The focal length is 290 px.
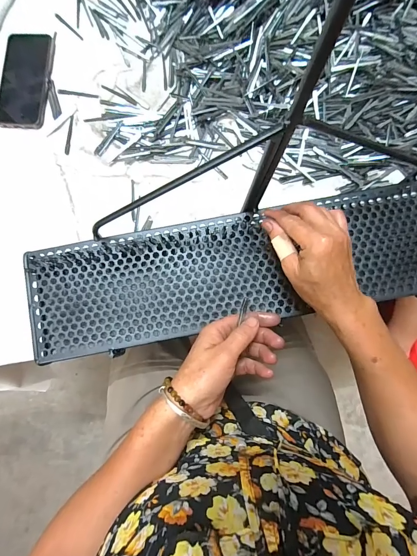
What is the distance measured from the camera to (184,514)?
0.708ft

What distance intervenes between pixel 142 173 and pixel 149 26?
0.270m

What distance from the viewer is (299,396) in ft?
1.442

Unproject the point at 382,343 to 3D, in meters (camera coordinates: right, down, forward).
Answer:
(0.168, 0.064, 0.292)

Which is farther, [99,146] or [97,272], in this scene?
[99,146]

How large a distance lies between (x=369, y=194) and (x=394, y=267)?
9.9cm

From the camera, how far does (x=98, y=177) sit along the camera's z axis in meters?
0.458

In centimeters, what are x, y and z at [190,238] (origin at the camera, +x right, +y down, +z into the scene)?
(-2.4, -5.1, 37.5)

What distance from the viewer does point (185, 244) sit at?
373 millimetres

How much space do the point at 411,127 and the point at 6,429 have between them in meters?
1.321

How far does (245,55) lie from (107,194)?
314 millimetres

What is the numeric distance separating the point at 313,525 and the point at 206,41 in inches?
25.37

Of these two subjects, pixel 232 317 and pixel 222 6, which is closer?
pixel 232 317

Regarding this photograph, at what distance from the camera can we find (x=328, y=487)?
0.780 ft

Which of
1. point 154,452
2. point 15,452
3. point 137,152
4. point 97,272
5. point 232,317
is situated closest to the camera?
point 154,452

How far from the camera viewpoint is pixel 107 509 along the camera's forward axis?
261 millimetres

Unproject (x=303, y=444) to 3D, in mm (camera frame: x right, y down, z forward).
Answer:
(120, 211, 376)

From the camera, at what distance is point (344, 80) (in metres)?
0.481

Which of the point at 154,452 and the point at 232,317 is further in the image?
the point at 232,317

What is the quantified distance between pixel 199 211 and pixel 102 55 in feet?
1.086

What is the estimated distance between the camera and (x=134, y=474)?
0.877 feet

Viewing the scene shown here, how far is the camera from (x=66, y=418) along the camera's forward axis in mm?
978

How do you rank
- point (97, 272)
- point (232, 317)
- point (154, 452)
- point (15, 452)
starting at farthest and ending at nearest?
point (15, 452) → point (97, 272) → point (232, 317) → point (154, 452)
